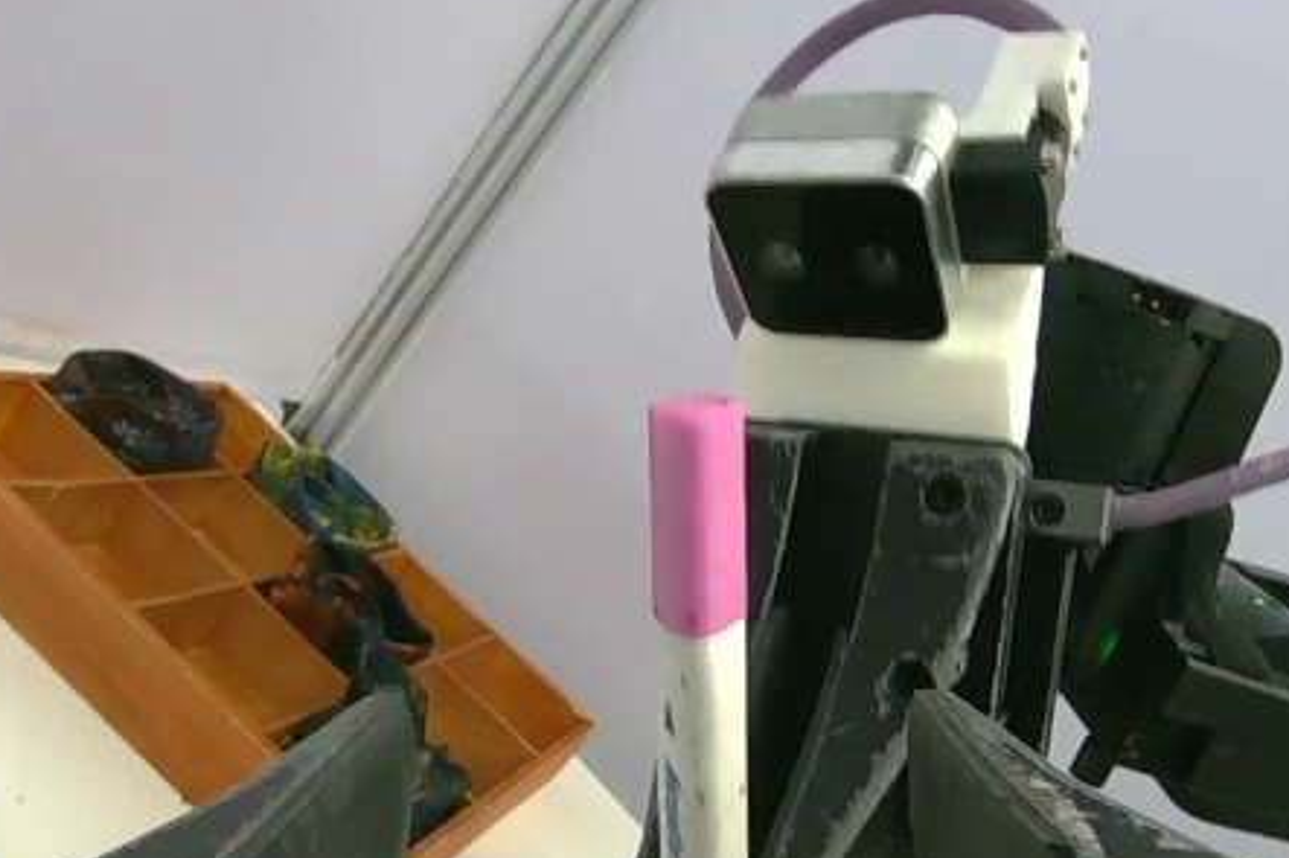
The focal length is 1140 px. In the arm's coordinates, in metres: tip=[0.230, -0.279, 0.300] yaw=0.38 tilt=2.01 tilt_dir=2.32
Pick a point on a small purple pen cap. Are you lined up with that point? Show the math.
Small purple pen cap: at (699, 434)
Spot straight below the gripper: (657, 717)
Offset right in the image: about -0.018 m, ignoring height (the point only appears right of the landing spot because of the viewpoint)
Offset up in the image: about 0.001 m
Image right, in the arm's axes = (cos(yaw), sin(yaw)) = (cos(0.38), sin(0.38)) = (0.929, 0.371)
Image up, in the arm's axes = (-sin(yaw), cos(yaw)) = (-0.371, 0.929)
Move = offset right * image right + offset up * image up = -0.018 * (0.929, 0.371) + 0.001 * (-0.371, 0.929) = (-0.017, -0.006) m
Goal = tip + move = (0.230, -0.279) + (-0.017, -0.006) = (0.213, -0.285) m
Distance to move = sqrt((-0.017)^2 + (-0.006)^2) = 0.018 m
Lined up (within 0.02 m)? 0.018 < 0.02, so yes
